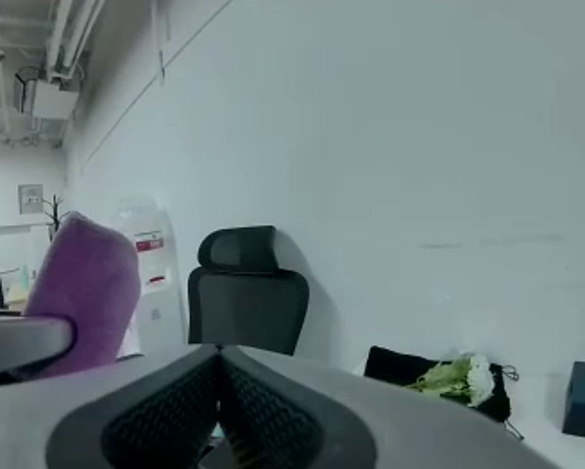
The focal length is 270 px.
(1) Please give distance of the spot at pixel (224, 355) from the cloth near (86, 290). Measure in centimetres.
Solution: 12 cm
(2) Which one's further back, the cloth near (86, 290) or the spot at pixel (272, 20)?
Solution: the spot at pixel (272, 20)
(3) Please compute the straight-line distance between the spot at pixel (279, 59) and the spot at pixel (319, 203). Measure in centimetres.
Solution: 52 cm
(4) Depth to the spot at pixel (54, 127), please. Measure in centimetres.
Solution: 327 cm
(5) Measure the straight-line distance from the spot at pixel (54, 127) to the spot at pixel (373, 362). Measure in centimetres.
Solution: 542 cm
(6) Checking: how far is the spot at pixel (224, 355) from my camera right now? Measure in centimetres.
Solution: 10 cm
